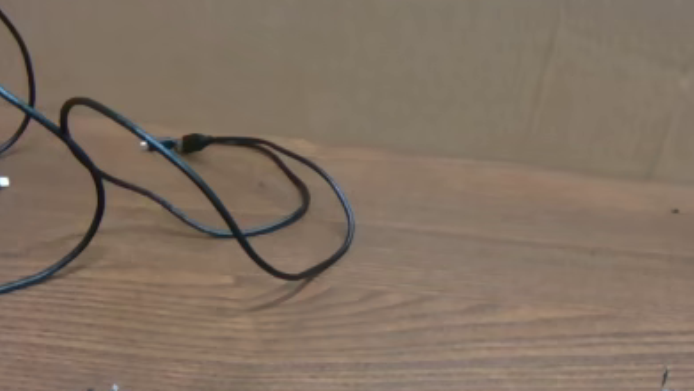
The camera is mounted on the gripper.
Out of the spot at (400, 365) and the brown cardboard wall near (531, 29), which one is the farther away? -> The brown cardboard wall near (531, 29) is farther.
